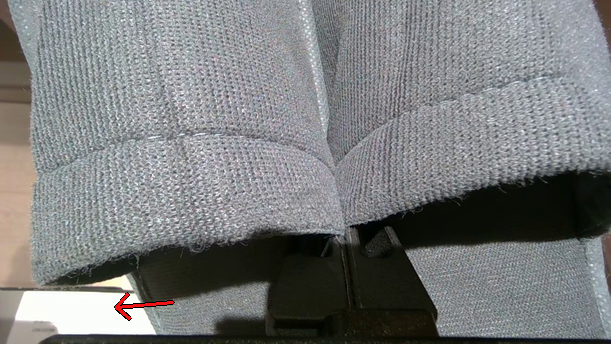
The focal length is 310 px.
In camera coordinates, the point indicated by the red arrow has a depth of forty centimetres.
